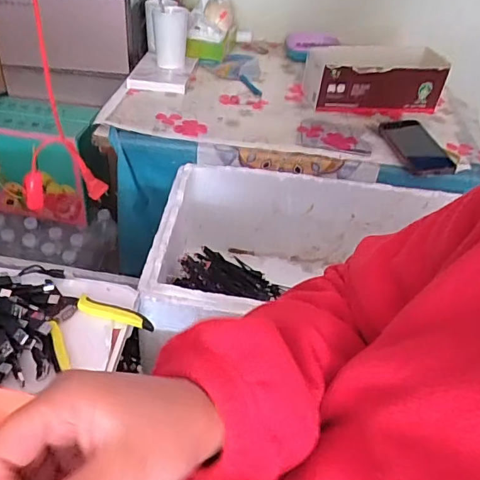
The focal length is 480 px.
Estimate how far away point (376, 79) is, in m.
0.94
